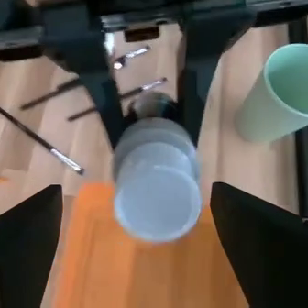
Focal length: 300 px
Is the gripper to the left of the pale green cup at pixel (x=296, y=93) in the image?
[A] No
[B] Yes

[B]

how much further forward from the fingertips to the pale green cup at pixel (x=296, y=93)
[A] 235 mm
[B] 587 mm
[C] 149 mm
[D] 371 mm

[A]

